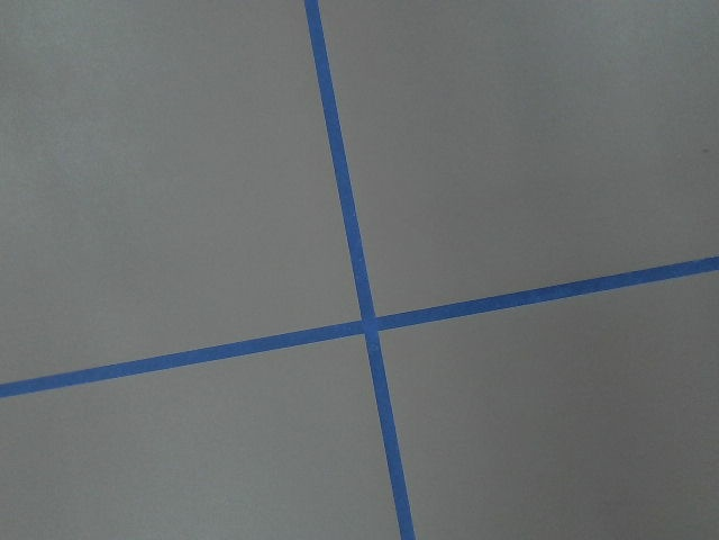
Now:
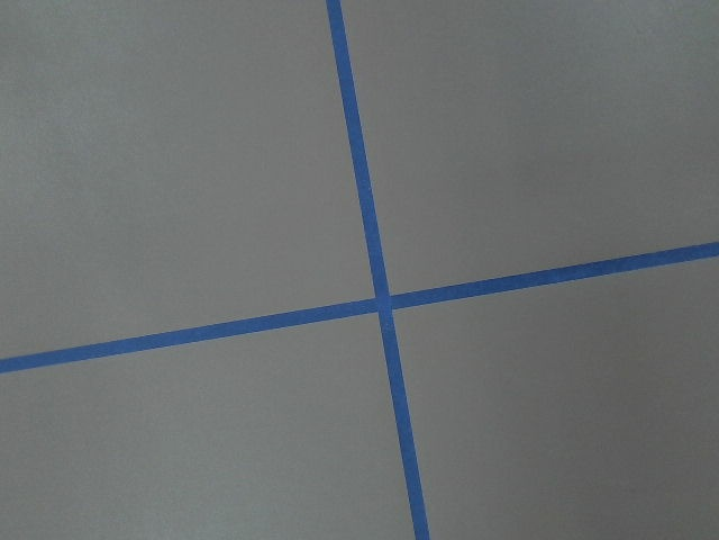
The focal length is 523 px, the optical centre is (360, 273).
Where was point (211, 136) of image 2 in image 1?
[202, 166]
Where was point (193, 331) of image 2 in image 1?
[186, 354]
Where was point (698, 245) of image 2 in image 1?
[673, 264]
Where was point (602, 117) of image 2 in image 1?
[577, 142]
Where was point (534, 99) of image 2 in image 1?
[511, 126]
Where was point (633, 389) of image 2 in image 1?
[613, 406]
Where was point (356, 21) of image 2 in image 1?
[339, 55]
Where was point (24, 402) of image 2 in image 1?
[22, 425]
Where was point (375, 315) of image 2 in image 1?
[362, 337]
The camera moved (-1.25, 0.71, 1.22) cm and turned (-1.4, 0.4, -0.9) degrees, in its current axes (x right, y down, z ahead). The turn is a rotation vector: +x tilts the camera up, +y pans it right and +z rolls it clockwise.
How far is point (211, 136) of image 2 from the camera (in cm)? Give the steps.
Same point in image 1: (202, 166)
Lens distortion: small
Without the rotation = (202, 166) rotated by (1.4, -0.4, 0.9) degrees = (199, 150)
Disparity in y = 150 - 136 = 14 px
Pixels from centre = 150 - 273 = -123 px
Depth = (focal length * move down - pixels from centre * move ahead) / disparity = (523 * 0.71 - (-123) * 1.22) / 14 = (371.33 - (-150.06)) / 14 = 521.39 / 14 = 37.2 cm
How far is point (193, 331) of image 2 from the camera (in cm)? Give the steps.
Same point in image 1: (186, 354)
Lens distortion: small
Without the rotation = (186, 354) rotated by (1.4, -0.4, 0.9) degrees = (181, 338)
Disparity in x = 181 - 193 = -12 px
Pixels from centre = 181 - 360 = -179 px
Depth = (focal length * move right - pixels from centre * move ahead) / disparity = (523 * (-1.25) - (-179) * 1.22) / (-12) = (-653.75 - (-218.38)) / (-12) = -435.37 / (-12) = 36.3 cm
